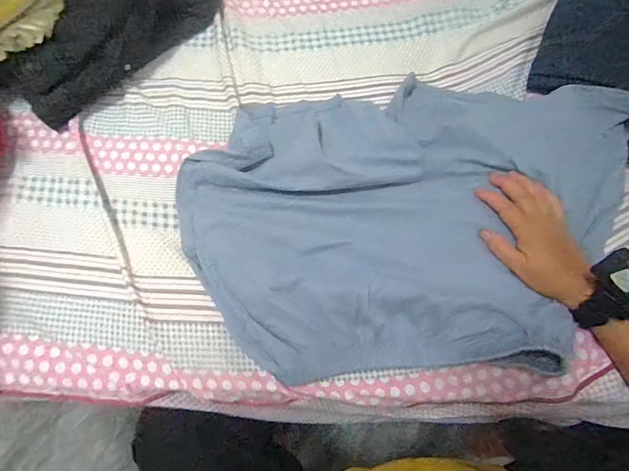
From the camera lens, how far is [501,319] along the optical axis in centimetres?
38.3

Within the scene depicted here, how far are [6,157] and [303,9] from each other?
0.453 meters

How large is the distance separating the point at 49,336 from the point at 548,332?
1.679 ft

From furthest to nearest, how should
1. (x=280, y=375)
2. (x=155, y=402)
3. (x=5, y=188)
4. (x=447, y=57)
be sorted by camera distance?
(x=447, y=57) > (x=5, y=188) > (x=155, y=402) > (x=280, y=375)

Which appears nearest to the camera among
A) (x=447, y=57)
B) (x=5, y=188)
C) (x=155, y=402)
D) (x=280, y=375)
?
(x=280, y=375)

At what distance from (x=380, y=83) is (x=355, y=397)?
0.389m

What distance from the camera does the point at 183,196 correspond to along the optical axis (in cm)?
43.6

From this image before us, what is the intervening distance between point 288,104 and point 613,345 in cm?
44.6

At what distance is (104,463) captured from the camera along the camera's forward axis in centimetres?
81.0

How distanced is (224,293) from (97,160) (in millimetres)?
253

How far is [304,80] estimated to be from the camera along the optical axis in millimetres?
526

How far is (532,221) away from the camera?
0.426 metres

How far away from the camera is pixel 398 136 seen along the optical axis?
46.1 cm

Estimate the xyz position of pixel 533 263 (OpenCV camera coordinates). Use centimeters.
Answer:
(23.2, 3.0, 40.5)

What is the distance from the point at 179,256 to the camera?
432 mm

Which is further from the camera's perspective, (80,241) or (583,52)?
(583,52)

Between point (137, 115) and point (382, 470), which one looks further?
point (137, 115)

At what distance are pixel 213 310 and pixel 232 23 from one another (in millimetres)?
414

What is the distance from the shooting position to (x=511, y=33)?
53.0cm

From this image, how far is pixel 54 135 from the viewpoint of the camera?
49.5 centimetres

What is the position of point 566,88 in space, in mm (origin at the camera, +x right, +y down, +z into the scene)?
(302, -176, 459)

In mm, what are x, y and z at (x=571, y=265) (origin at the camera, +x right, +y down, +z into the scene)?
(269, 32, 401)

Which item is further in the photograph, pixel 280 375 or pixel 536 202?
pixel 536 202
